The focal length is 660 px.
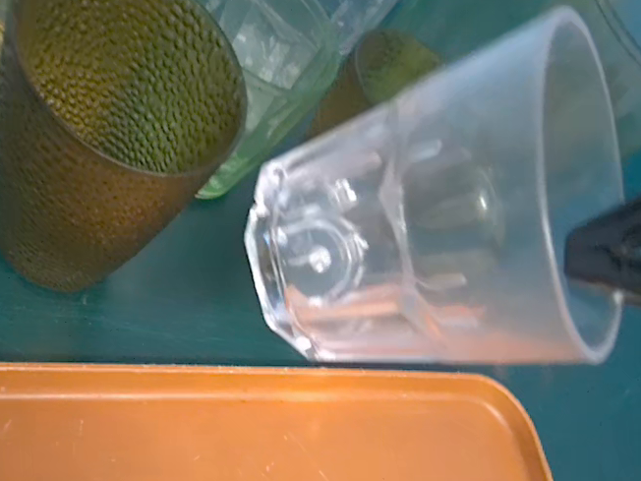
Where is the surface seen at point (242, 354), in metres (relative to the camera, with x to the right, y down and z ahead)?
(-0.037, 0.050, 0.297)

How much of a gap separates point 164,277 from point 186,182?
100mm

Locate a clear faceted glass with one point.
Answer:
[425, 204]

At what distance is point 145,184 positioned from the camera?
0.199 meters

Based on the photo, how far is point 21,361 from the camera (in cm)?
22.3

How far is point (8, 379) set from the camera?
0.222 metres

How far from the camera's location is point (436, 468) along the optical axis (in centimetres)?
32.5

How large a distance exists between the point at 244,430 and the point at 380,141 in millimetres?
125

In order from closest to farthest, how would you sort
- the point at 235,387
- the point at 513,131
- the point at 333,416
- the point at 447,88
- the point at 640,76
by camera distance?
1. the point at 513,131
2. the point at 447,88
3. the point at 235,387
4. the point at 333,416
5. the point at 640,76

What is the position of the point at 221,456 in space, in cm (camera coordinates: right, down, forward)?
(-4.1, 8.3, 26.0)

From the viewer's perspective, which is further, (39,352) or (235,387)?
(235,387)

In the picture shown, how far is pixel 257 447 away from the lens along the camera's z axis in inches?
10.69

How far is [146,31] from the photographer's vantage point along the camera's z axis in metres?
0.242

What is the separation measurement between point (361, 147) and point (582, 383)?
0.284 m

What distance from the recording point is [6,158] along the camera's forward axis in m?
0.209

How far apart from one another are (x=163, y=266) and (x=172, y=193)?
0.097 meters

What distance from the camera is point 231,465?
260 millimetres

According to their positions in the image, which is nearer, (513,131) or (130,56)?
(513,131)
